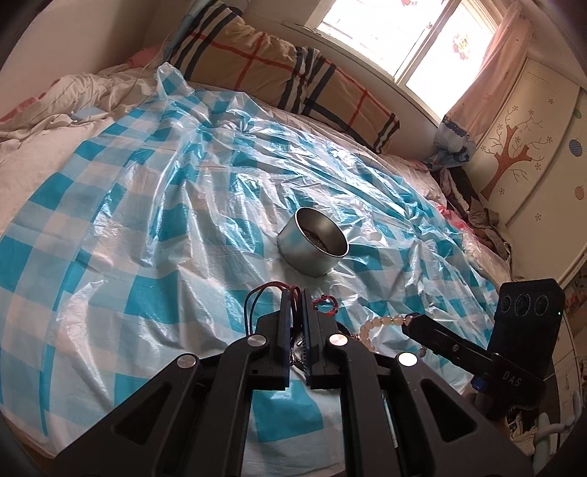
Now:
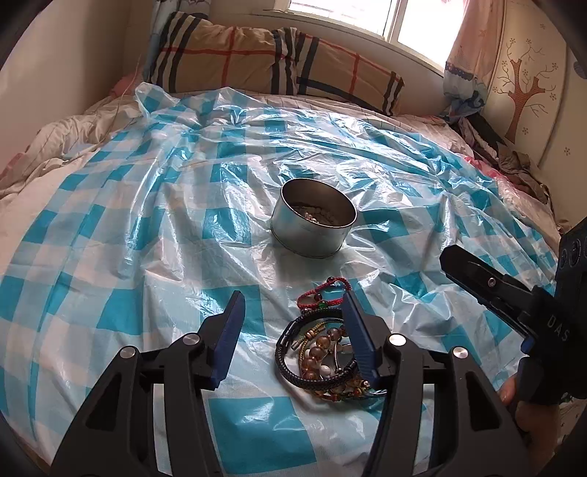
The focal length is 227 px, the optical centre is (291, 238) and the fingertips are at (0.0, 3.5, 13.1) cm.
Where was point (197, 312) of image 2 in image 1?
[225, 309]
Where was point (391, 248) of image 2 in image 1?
[367, 278]
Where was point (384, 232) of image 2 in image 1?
[364, 265]
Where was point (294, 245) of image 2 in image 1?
[296, 263]
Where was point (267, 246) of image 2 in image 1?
[275, 259]
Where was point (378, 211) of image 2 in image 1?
[361, 247]
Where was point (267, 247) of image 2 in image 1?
[275, 261]
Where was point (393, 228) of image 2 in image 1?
[371, 262]
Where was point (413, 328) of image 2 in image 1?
[380, 341]
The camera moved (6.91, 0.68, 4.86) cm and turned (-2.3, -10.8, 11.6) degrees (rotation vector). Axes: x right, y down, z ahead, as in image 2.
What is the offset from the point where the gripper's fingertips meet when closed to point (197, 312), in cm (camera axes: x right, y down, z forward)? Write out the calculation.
Same point in image 1: (225, 309)
Lens distortion: too large to triangulate
Estimated depth ~ 17.3 cm
Right of the camera ~ -8.0 cm
Down from the camera ~ 6.2 cm
Offset = (right, down, depth) - fingertips = (-8.0, 6.2, 17.3) - (0.0, 3.5, 13.1) = (-8.0, 2.7, 4.2) cm
Between the fingers? no
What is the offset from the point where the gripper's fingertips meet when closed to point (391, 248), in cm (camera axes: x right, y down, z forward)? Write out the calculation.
Same point in image 1: (367, 278)
Lens distortion: small
Corrected for the turn = (367, 278) rotated by (2.3, 10.8, -11.6) degrees = (424, 250)
Disparity in x = 424 - 391 = 33 px
Pixels from centre = 424 - 291 = 133 px
Depth = (focal length * move right - pixels from centre * move ahead) / disparity = (227 * 6.91 - 133 * 4.86) / 33 = (1568.57 - 646.38) / 33 = 922.19 / 33 = 27.9 cm
Right of the camera ~ 13.2 cm
Down from the camera ~ 1.2 cm
Offset = (right, down, depth) - fingertips = (13.2, 1.2, 27.9) - (0.0, 3.5, 13.1) = (13.2, -2.3, 14.8) cm
Between the fingers? no
